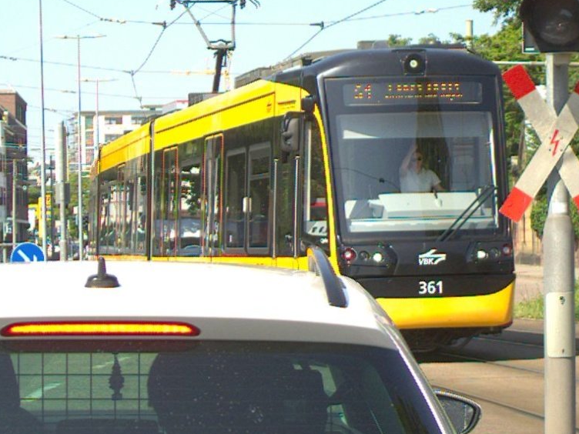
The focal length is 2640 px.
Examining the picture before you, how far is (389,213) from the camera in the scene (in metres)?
29.8

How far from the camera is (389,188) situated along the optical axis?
30802mm

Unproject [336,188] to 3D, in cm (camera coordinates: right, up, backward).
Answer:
(53, 31, -2977)

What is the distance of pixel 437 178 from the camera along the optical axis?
30024mm

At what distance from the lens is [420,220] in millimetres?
29006

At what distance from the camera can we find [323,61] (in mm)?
31399

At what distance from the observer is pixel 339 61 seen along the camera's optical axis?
98.4 ft

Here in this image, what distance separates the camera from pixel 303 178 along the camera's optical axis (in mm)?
30373

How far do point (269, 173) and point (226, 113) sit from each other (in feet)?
9.22

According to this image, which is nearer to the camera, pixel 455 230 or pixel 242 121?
pixel 455 230

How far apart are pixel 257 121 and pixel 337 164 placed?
3.25 meters

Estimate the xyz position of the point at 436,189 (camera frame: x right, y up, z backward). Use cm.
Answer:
(171, 32, -3086)

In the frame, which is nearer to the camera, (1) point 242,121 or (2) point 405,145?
(2) point 405,145

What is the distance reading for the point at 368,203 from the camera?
2961 centimetres

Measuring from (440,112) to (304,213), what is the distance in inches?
77.0

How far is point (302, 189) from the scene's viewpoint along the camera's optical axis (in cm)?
3051

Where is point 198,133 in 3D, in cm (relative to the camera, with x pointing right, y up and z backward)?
(-132, 120, -3828)

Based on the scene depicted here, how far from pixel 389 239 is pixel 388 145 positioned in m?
1.76

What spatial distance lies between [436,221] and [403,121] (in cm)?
169

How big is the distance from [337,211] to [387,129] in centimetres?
117

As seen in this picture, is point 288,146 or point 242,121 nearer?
point 288,146
